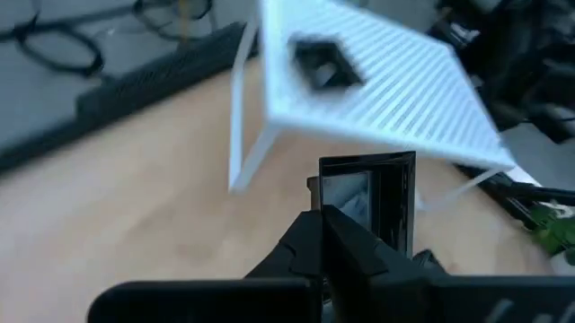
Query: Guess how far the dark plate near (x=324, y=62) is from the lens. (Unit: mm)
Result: 264 millimetres
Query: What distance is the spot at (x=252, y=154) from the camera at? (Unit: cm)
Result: 29.2 centimetres
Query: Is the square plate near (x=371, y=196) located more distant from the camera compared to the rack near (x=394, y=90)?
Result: no
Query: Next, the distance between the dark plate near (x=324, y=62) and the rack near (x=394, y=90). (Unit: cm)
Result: 11.2 centimetres
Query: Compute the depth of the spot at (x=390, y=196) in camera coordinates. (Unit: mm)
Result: 125 millimetres
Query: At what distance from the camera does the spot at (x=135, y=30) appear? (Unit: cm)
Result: 156.2 centimetres
